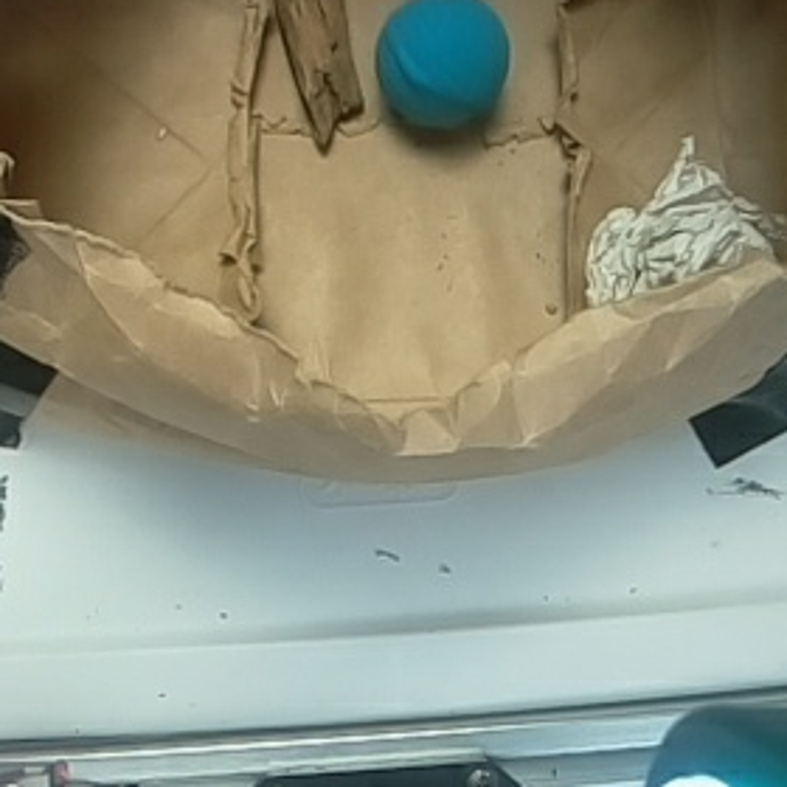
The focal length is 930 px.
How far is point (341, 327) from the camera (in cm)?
30.0
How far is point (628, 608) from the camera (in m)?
0.291
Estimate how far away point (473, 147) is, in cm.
30.5
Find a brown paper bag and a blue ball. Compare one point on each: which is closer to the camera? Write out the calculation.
Brown paper bag: pixel (40, 7), depth ≈ 31.0 cm
Blue ball: pixel (445, 49), depth ≈ 27.2 cm
Compare the depths: 27.2 < 31.0
Closer to the camera: blue ball
